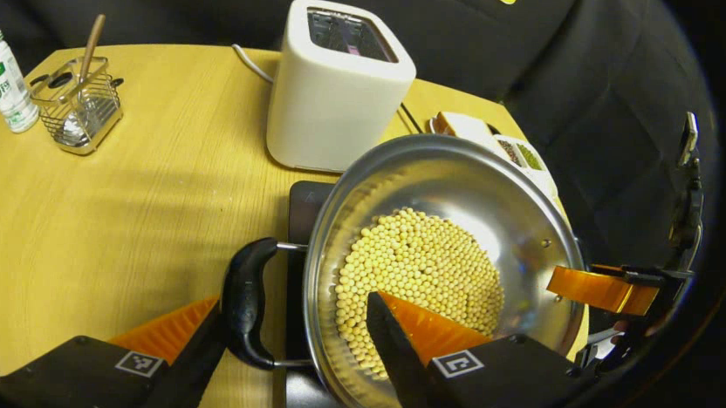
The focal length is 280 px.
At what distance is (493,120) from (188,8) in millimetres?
744

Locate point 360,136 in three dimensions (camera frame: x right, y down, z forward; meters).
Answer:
(-0.001, -0.081, 0.292)

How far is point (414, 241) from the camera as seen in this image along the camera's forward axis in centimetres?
26.7

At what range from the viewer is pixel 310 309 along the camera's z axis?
0.13 m

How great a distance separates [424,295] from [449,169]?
13.5cm

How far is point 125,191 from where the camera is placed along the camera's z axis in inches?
9.04

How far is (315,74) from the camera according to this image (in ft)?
0.69

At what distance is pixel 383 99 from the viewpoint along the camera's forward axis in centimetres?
24.9

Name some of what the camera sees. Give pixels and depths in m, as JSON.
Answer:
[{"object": "black handle", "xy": [243, 303], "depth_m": 0.124}, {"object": "soybeans", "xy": [424, 271], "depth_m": 0.255}]

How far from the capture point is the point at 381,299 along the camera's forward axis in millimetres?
148

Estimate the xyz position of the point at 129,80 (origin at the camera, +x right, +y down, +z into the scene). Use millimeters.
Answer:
(-378, -227, 303)

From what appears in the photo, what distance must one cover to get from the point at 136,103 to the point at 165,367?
42.0cm

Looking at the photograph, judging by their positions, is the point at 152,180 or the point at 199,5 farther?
the point at 199,5

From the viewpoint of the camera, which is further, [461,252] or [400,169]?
[461,252]

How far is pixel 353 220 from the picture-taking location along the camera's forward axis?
0.782ft

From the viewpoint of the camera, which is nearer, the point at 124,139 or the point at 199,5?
the point at 124,139

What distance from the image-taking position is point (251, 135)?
34.1cm

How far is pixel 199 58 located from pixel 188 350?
0.54 meters
